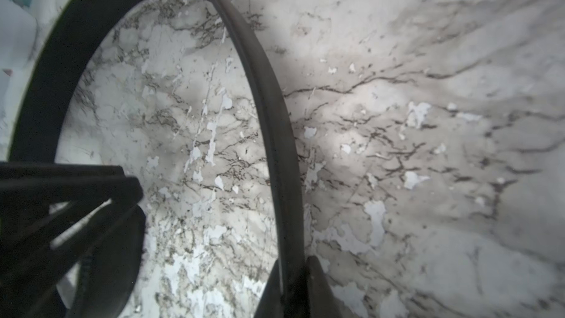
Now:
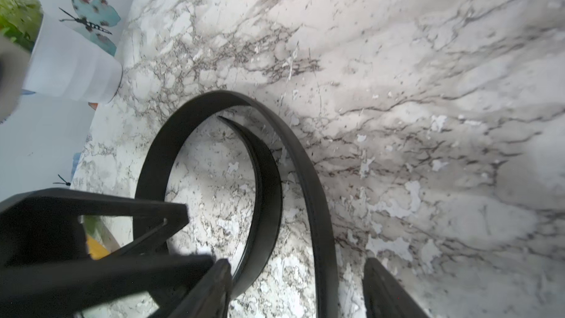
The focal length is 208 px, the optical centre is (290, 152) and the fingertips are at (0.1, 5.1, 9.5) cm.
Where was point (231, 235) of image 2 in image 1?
[147, 253]
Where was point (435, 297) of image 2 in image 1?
out of view
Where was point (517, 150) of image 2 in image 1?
[534, 164]
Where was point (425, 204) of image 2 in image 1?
[390, 238]
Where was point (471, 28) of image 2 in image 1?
out of view
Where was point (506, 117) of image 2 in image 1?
[522, 110]
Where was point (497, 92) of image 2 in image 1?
[511, 68]
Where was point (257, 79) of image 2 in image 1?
[185, 42]
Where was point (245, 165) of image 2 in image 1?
[166, 161]
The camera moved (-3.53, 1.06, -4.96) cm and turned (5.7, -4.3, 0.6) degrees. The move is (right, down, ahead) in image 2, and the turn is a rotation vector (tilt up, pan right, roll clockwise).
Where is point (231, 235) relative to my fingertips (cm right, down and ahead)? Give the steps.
Same point in image 1: (147, 253)
Lens distortion: small
With the camera's turn undone = (147, 253) rotated by (-5.7, 4.3, -0.6) degrees = (163, 276)
Shift in x = 163 − 231 = -68 px
Pixels from centre = 163 − 290 = -127 px
Depth = (focal length × move right − pixels from centre × move ahead) / shift = (208 × (-3.53) − (-127) × (-4.96)) / (-68) = (-734.24 − 629.92) / (-68) = -1364.16 / (-68) = 20.1 cm
Right of the camera ≈ -5.8 cm
Down from the camera ≈ 7.5 cm
Offset = (right, down, depth) − fingertips = (-5.8, 7.5, 20.1) − (0.1, 5.1, 9.5) = (-5.9, 2.4, 10.6) cm
Would closing now pinch that exact spot? no
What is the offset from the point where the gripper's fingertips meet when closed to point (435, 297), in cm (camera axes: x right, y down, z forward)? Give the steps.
Same point in image 1: out of view, so can't triangulate
Depth ≈ 11.8 cm
Right of the camera ≈ 8.2 cm
Down from the camera ≈ 7.7 cm
Offset = (right, down, depth) − fingertips = (8.2, 7.7, 11.8) − (0.1, 5.1, 9.5) = (8.1, 2.6, 2.3) cm
Would closing now pinch that exact spot? no
